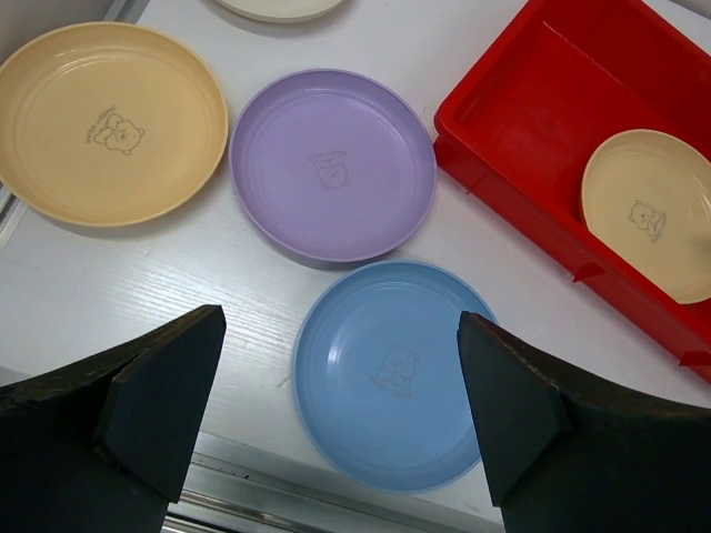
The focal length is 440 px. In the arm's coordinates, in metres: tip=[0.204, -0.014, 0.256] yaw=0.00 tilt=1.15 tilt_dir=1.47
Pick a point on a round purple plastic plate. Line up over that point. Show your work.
Round purple plastic plate: at (334, 167)
Where the gripper would land: (291, 357)
Error right in the picture ~ 0.035 m
Error up in the picture ~ 0.188 m
Picture right, in the arm's axes = (cos(yaw), sin(yaw)) = (cos(0.00), sin(0.00)) = (1.000, 0.000)
Picture up, in the arm's axes = (-sin(yaw), cos(yaw)) = (0.000, 1.000)
Move = error right * picture right + error up * picture up = 0.035 * (1.000, 0.000) + 0.188 * (0.000, 1.000) = (0.035, 0.188) m
Goal = tip + move = (0.204, -0.014) + (0.035, 0.188) = (0.239, 0.174) m
Distance to move = sqrt(0.035**2 + 0.188**2) = 0.191 m
Lined up already (within 0.02 m)? 0.191 >= 0.02, so no
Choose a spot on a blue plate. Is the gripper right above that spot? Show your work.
Blue plate: at (383, 404)
Where the gripper would land: (291, 357)
Error right in the picture ~ 0.084 m
Error up in the picture ~ -0.039 m
Picture right, in the arm's axes = (cos(yaw), sin(yaw)) = (cos(0.00), sin(0.00)) = (1.000, 0.000)
Picture up, in the arm's axes = (-sin(yaw), cos(yaw)) = (0.000, 1.000)
Move = error right * picture right + error up * picture up = 0.084 * (1.000, 0.000) + (-0.039) * (0.000, 1.000) = (0.084, -0.039) m
Goal = tip + move = (0.204, -0.014) + (0.084, -0.039) = (0.288, -0.053) m
Distance to move = sqrt(0.084**2 + (-0.039)**2) = 0.093 m
Lined up (within 0.02 m)? 0.093 >= 0.02, so no
